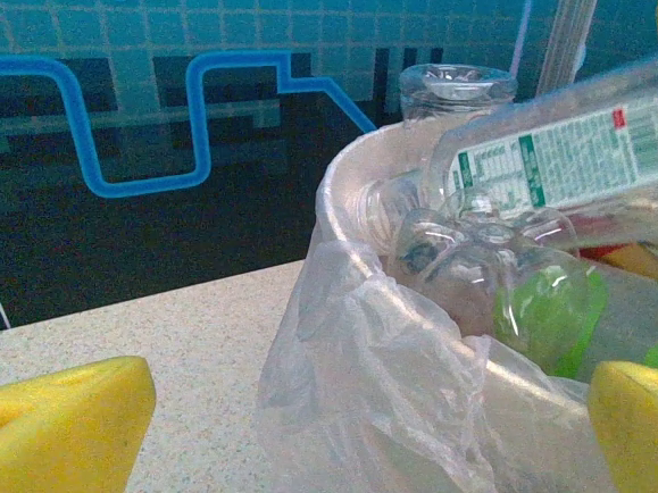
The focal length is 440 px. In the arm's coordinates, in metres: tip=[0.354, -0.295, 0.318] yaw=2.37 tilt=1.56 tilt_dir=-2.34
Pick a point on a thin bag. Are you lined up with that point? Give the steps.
Thin bag: at (364, 384)
Spot straight below the gripper: below the image
Offset right in the image ~ 0.001 m
Offset up in the image ~ 0.015 m
Image right, in the arm's axes = (cos(yaw), sin(yaw)) = (cos(2.37), sin(2.37)) = (-0.717, 0.697)
Image up, in the arm's axes = (-sin(yaw), cos(yaw)) = (-0.697, -0.717)
Move = offset right * image right + offset up * image up = 0.001 * (-0.717, 0.697) + 0.015 * (-0.697, -0.717) = (-0.011, -0.010) m
New position = tip + move = (0.354, -0.295) + (-0.011, -0.010) = (0.343, -0.305) m
Length of the move = sqrt((-0.011)**2 + (-0.010)**2) = 0.015 m
Lined up (within 0.02 m)? 0.015 < 0.02, so yes
